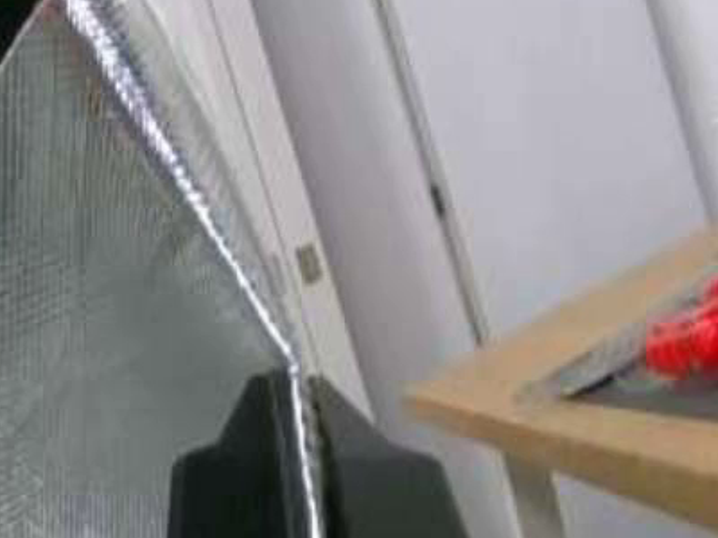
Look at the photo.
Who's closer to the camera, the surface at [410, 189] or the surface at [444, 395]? The surface at [444, 395]
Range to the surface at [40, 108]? 14.6 centimeters
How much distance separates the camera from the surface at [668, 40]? 153.6 centimeters
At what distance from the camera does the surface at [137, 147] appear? 14.4 centimeters
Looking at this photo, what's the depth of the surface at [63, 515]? 15.0 centimeters
